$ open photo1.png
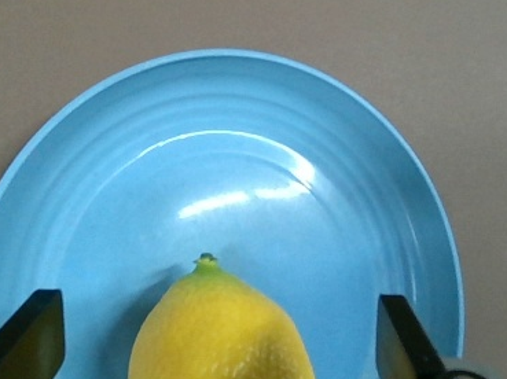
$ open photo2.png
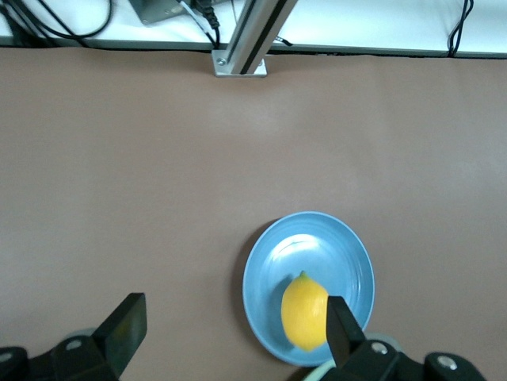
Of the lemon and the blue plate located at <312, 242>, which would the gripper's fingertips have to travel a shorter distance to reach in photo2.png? lemon
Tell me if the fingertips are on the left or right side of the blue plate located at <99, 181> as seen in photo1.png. right
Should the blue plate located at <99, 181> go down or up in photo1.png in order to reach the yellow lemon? down
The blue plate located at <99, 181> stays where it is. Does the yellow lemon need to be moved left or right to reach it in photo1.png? left
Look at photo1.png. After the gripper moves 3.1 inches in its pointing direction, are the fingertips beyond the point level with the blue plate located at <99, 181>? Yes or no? Yes
